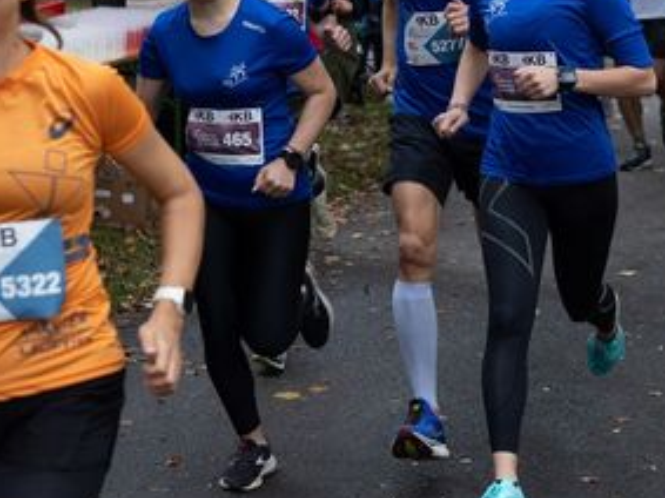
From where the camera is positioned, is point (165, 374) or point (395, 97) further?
point (395, 97)

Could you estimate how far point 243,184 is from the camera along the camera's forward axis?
735cm

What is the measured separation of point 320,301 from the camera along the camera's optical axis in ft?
28.9

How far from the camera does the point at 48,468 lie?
14.1 feet

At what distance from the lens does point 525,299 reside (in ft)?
22.9

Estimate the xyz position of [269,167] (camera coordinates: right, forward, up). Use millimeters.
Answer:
(-206, 7162, 263)

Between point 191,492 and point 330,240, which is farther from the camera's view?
point 330,240

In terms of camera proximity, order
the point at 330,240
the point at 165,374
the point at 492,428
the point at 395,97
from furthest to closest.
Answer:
the point at 330,240 > the point at 395,97 > the point at 492,428 > the point at 165,374

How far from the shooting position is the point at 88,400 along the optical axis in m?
4.41

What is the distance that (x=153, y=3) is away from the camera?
13420 mm

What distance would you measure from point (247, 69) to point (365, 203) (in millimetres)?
6716

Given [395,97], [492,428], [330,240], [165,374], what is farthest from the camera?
[330,240]

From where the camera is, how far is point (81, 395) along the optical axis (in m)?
4.40

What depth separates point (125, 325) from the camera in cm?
1025

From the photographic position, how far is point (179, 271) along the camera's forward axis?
4.63 metres

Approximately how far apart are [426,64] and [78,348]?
3.89m

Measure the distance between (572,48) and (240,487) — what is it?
1862 mm

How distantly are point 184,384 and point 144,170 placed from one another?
4.53 meters

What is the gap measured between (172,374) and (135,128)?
23.4 inches

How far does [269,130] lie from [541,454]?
1586mm

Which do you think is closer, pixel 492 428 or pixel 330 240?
pixel 492 428

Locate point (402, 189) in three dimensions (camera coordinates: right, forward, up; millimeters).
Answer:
(250, 7816, 213)

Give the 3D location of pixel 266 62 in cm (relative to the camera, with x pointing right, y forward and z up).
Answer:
(-22, 729, 62)
